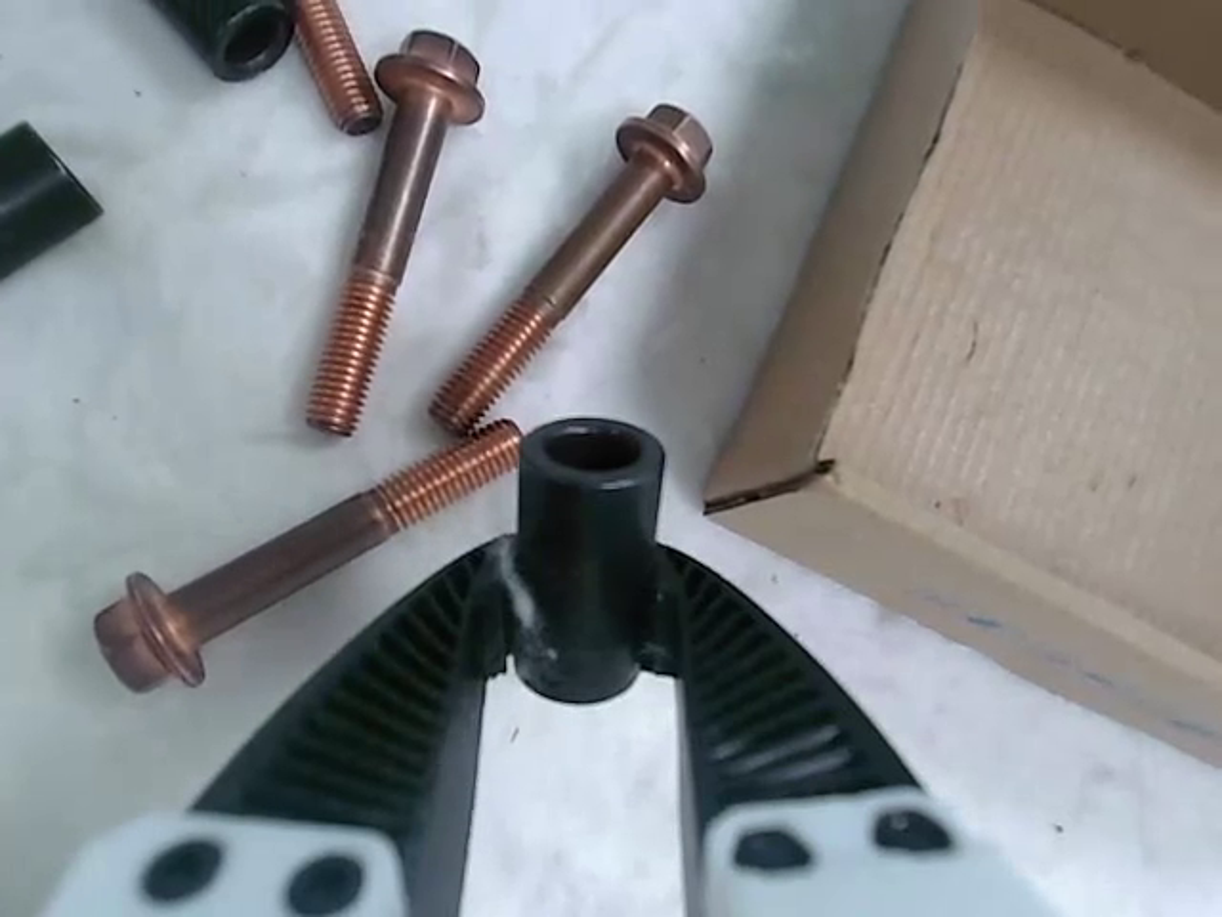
Question: ok so the black sleeve at [587, 556] and the cardboard box at [1032, 325], which one is further away from the camera in this shot
Answer: The cardboard box.

Question: Am I right that the black sleeve at [587, 556] is wider than 1 cm? (Y/N)
Answer: Y.

Question: What is the longest dimension of the black sleeve at [587, 556]?
Answer: ~4.3 cm.

Question: How far would I have to move to get from the cardboard box at [1032, 325] to the black sleeve at [587, 556] in a straight line?
Answer: ~15.1 cm.

